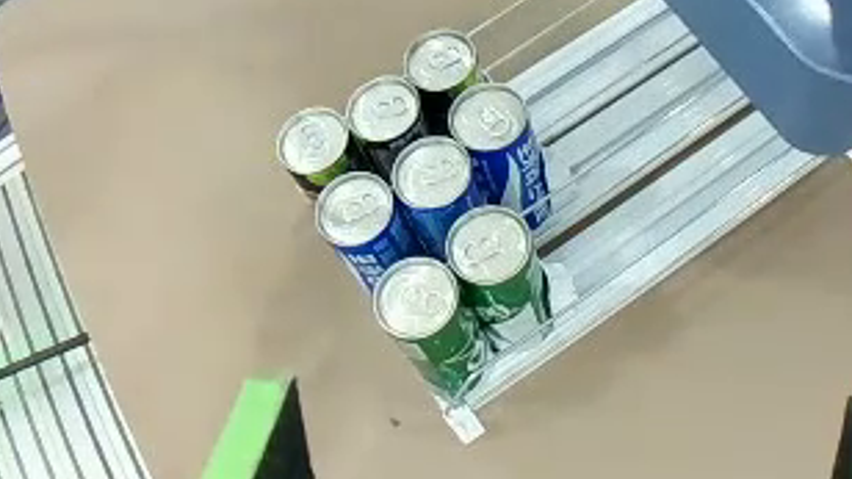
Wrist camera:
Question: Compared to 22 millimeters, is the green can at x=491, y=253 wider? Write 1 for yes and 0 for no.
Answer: 1

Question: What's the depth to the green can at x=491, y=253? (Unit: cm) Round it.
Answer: 59

